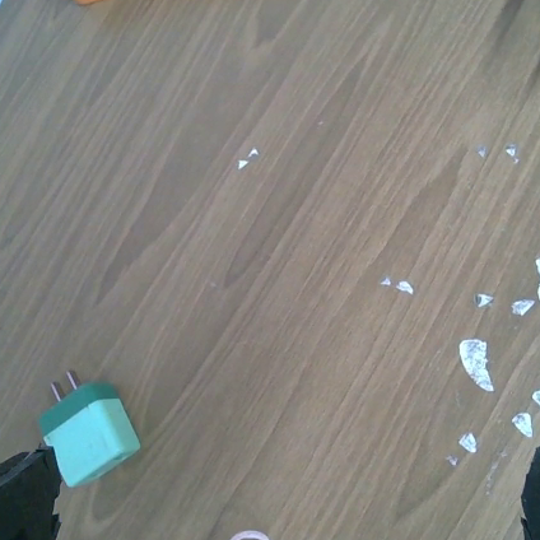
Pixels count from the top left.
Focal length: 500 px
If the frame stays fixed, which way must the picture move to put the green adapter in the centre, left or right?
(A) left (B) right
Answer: (B) right
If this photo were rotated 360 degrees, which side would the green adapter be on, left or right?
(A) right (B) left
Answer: (B) left
